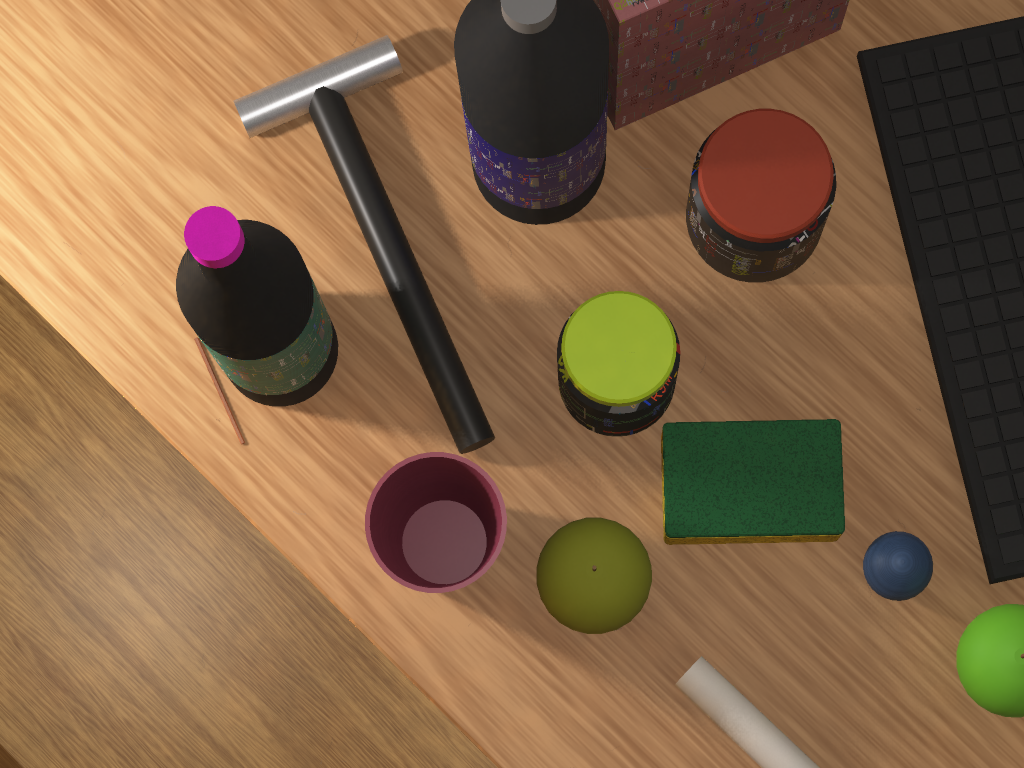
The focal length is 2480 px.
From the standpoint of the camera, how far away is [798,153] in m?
1.516

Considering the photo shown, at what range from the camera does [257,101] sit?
1.619 meters

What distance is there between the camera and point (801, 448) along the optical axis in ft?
5.088

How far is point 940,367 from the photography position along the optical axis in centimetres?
158.5

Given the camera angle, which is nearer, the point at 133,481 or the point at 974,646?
the point at 974,646

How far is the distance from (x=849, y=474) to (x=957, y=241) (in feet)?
0.545

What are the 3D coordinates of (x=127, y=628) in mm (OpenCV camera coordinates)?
(-356, 226, 2298)

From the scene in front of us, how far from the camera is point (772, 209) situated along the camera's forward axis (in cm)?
151.0

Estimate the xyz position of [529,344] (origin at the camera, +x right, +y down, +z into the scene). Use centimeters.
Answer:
(1.1, -2.6, 161.0)

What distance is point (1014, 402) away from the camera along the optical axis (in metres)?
1.576

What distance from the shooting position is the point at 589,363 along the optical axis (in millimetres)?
1496

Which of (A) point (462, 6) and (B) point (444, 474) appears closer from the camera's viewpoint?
(B) point (444, 474)

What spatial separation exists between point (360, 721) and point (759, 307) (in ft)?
2.668

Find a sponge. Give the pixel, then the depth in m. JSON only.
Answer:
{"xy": [752, 482], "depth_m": 1.548}

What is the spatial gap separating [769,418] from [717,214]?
0.514ft

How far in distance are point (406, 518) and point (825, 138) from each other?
0.372m

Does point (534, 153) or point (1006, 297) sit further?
point (1006, 297)

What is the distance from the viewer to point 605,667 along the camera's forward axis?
1.568m

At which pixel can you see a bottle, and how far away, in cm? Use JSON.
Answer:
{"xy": [534, 103], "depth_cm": 138.7}
